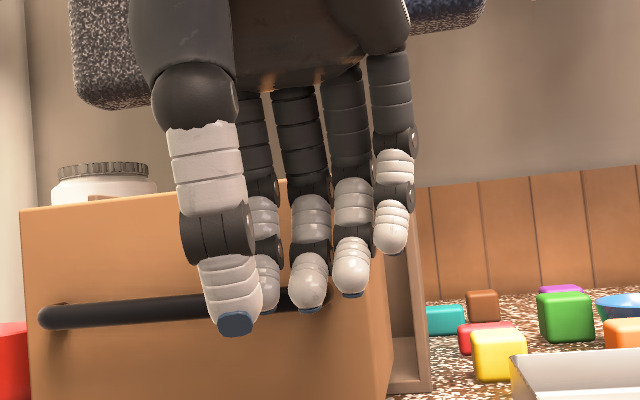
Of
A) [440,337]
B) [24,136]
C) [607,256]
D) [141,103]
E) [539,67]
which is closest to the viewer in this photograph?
[440,337]

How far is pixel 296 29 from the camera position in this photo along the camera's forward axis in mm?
275

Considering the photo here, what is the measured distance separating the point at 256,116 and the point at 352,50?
0.217 ft

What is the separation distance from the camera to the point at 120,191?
39.47 inches

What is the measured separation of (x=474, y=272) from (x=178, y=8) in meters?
0.950

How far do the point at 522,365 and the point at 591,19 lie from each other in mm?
925

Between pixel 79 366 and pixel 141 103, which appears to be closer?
pixel 79 366

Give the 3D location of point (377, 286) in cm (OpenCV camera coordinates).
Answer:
(4.2, 6.3, 43.3)

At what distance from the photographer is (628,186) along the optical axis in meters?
1.048

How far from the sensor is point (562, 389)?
0.450 meters

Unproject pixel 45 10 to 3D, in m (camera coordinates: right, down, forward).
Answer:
(-0.627, -0.433, 1.359)

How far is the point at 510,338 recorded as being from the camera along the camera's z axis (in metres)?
0.507

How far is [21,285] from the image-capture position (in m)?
1.259

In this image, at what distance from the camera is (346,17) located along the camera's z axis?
267 mm

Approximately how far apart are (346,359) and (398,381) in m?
0.151

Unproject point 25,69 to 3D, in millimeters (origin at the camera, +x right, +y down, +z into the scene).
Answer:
(-668, -296, 1350)

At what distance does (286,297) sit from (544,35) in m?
1.014

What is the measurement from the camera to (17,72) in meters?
1.321

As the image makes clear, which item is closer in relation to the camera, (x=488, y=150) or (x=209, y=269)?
(x=209, y=269)

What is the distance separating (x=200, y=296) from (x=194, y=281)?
3.1 cm

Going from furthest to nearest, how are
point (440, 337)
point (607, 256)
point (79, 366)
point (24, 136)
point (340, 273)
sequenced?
point (24, 136), point (607, 256), point (440, 337), point (79, 366), point (340, 273)

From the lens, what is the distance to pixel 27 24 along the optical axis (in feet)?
4.479

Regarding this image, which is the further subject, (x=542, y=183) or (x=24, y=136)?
(x=24, y=136)
